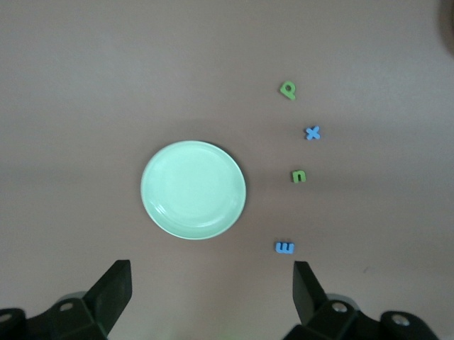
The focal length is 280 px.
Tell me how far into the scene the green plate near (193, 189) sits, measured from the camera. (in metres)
~0.550 metres.

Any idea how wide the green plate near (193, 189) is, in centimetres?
~20.2 centimetres.

